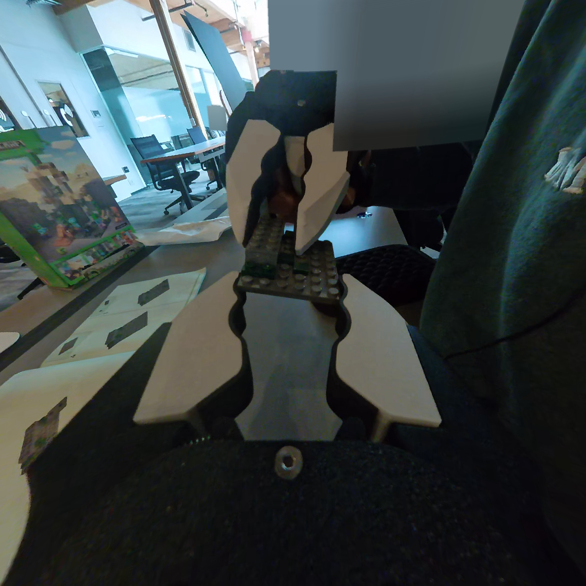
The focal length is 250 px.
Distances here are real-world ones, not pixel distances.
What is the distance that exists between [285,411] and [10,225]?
0.571m

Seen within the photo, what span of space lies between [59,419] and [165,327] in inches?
10.19

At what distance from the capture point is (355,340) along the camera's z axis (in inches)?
3.31

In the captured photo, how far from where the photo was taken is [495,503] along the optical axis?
4.7 centimetres

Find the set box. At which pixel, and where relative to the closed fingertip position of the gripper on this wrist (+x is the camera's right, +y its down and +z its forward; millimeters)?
(57, 209), offset (-457, -153, 334)

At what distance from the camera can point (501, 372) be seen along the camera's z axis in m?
0.135

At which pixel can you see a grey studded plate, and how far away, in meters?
(312, 273), 0.128 meters

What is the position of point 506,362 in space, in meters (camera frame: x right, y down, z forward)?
(0.115, 0.038, 0.133)

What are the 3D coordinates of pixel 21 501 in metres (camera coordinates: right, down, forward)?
(-0.213, 0.164, 0.193)

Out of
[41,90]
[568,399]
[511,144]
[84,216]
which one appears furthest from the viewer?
[41,90]

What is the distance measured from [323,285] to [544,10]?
9.69 inches

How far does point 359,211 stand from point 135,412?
1.951ft

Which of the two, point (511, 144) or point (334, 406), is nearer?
point (334, 406)

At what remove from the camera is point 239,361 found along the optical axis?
2.97 inches

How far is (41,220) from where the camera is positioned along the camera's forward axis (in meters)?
0.458

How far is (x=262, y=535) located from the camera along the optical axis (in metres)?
0.040

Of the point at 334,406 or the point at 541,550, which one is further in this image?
the point at 334,406

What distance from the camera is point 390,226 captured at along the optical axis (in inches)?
19.41

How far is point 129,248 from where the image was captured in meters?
0.598
